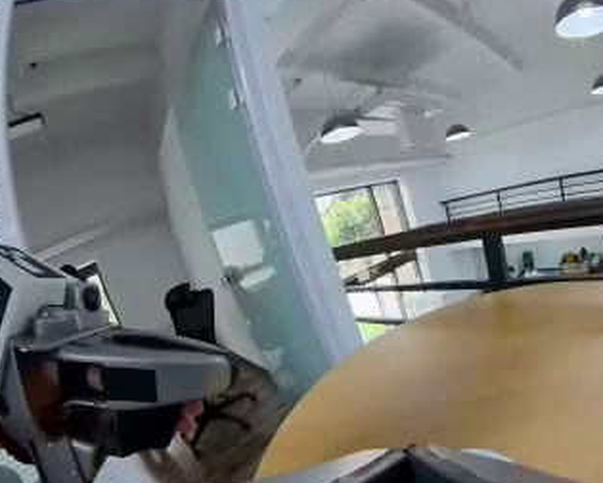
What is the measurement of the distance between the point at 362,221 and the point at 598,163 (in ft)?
16.910

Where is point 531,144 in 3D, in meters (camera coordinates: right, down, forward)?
(4.610, -2.350, 4.830)

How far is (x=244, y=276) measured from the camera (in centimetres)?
182.4

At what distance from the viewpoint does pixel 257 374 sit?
2.859 meters

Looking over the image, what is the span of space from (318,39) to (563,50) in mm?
4711

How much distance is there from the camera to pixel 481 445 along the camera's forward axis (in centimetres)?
26.7

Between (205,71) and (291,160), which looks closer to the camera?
(291,160)

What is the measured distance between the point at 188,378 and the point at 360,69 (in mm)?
5281

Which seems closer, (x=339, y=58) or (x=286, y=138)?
(x=286, y=138)

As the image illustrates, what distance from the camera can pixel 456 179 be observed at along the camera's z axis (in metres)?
6.576

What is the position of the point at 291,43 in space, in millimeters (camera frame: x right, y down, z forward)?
(-125, -1151, 1647)

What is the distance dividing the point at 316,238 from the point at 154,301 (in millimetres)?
3132

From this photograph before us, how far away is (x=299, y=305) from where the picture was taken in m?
1.370

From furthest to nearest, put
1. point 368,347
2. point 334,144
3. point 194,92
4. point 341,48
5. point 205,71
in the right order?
point 334,144
point 341,48
point 194,92
point 205,71
point 368,347

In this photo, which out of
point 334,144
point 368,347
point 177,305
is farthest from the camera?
point 334,144

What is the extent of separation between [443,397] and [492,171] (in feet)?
22.794

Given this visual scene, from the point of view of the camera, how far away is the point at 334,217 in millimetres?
5944

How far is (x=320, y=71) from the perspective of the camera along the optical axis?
4273mm

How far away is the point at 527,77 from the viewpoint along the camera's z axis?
4.535 meters

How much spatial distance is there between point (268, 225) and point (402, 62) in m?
4.611

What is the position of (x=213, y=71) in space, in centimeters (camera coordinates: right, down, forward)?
(-48.5, -85.2, 148.7)

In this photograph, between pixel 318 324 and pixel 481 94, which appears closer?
pixel 318 324

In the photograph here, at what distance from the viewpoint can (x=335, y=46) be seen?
12.586 feet
